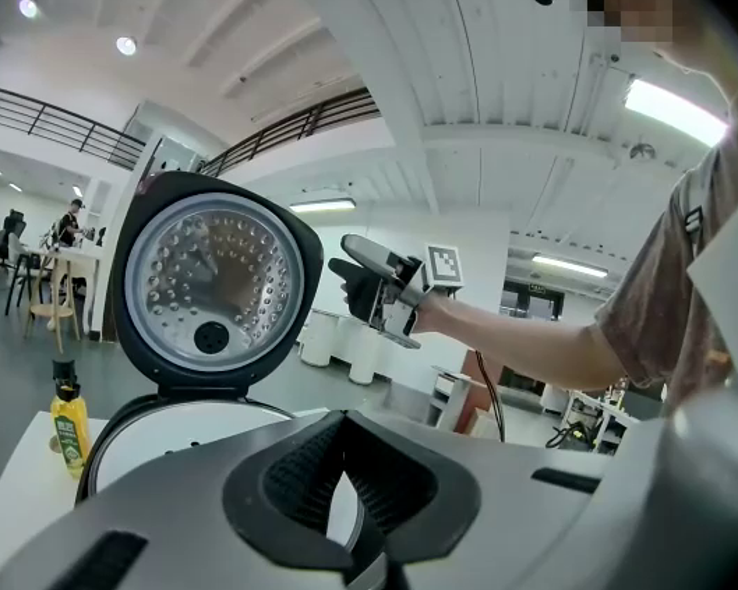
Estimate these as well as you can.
From the camera, the spot at pixel column 422, row 198 is more distant than the spot at pixel column 327, row 389 by 0.89 m.
From the camera, the spot at pixel column 310, row 195 is more distant than the spot at pixel column 477, row 387 by 1.16 m.
From the camera, the spot at pixel column 441, row 211 is more distant than the spot at pixel column 395, row 122 by 1.37 m.
Looking through the camera, the spot at pixel column 465, row 137 is about 1.53 m away.
As the crow flies, the spot at pixel column 395, row 122 to the spot at pixel column 422, row 198 is 1.55 m.
The vector from the spot at pixel column 441, row 211 to the spot at pixel column 327, row 389 has a length of 2.70 m.
